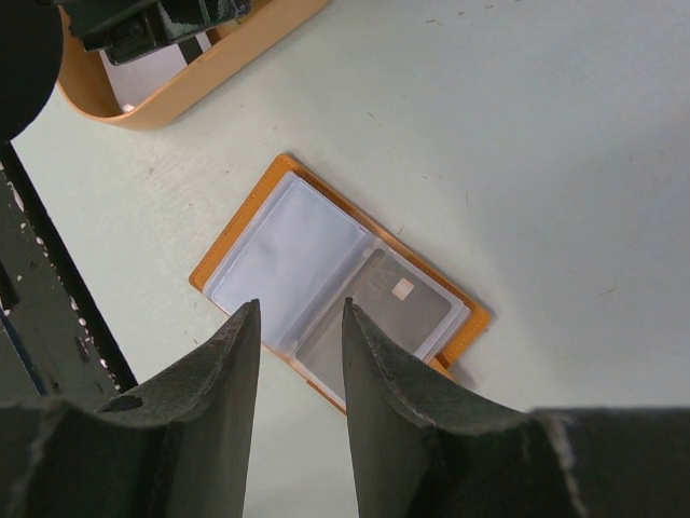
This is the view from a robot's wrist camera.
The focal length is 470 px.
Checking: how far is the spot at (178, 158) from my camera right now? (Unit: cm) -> 30 cm.
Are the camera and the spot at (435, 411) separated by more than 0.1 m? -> No.
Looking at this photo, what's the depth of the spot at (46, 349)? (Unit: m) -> 0.32 m.
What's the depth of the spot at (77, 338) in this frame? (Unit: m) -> 0.32 m.
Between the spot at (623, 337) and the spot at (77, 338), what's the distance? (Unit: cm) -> 35 cm.
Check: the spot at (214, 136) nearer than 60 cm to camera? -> Yes.
